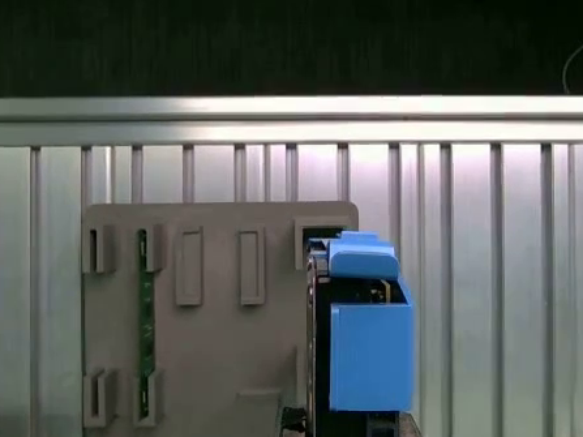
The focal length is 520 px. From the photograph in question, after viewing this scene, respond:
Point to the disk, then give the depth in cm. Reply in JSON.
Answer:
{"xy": [369, 348], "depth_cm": 11.4}

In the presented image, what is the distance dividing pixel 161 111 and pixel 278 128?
0.091 meters

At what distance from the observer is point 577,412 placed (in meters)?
0.392

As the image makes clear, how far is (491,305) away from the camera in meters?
0.394

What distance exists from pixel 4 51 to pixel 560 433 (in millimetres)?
1331

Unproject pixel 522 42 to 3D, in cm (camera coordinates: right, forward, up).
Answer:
(54.7, 118.5, 41.8)

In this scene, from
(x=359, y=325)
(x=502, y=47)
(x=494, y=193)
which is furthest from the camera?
(x=502, y=47)

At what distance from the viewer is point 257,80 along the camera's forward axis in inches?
47.29

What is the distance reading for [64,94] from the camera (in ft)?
3.997

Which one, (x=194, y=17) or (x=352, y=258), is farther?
(x=194, y=17)

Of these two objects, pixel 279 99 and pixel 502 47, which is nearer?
pixel 279 99

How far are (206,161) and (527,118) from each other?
0.252m

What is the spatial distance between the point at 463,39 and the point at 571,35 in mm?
262

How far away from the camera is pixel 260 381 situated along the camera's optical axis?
392mm

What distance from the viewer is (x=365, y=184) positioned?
0.396 m

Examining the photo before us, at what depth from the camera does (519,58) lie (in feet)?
3.889

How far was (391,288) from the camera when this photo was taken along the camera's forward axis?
12.7cm

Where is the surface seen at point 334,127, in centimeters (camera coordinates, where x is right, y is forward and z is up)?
(3.3, 39.7, 7.0)
